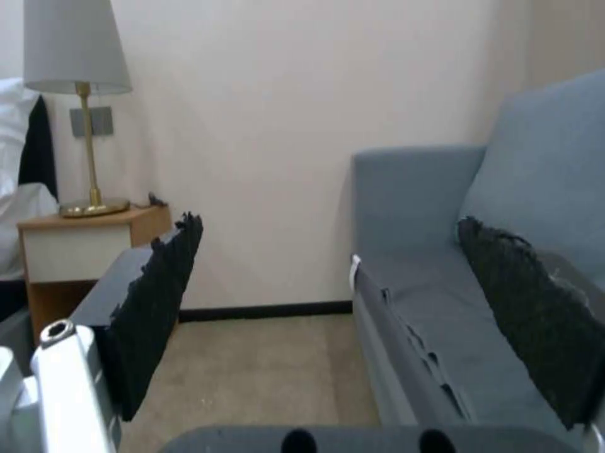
Figure out whether pixel 111,219 or pixel 172,116 is nearer the camera.
=> pixel 111,219
What's the length of the vector from pixel 111,219 to pixel 12,60 in metres? Roughly is fine. Number only.
=> 0.8
For this image, is the camera closer to pixel 459,155 or not, when compared with pixel 257,268? (Y/N)
=> Y
